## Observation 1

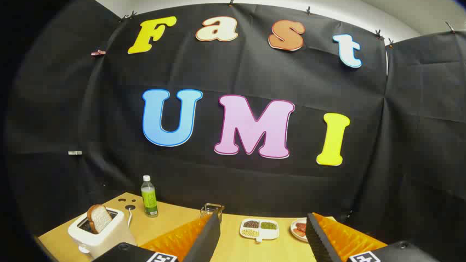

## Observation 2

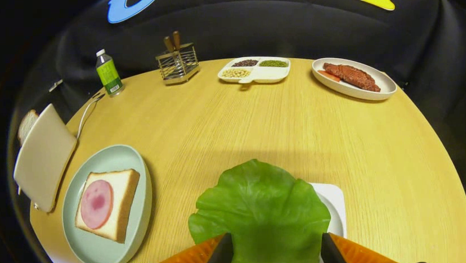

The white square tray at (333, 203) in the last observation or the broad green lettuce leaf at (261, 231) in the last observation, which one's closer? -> the broad green lettuce leaf
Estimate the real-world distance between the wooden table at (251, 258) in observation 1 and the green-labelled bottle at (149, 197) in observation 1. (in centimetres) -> 49.3 cm
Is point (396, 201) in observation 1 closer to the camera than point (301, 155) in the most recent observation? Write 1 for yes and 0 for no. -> 0
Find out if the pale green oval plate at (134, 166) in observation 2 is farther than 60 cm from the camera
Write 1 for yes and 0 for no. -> 0
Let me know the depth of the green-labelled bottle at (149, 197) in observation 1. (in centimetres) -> 66.4 cm
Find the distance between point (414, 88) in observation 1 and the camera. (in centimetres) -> 60.4 cm
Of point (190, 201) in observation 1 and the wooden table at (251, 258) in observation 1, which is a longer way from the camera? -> point (190, 201) in observation 1
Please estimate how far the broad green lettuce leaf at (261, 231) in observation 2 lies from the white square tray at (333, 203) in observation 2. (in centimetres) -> 8.2 cm
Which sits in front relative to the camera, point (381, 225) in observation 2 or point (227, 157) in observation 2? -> point (381, 225) in observation 2
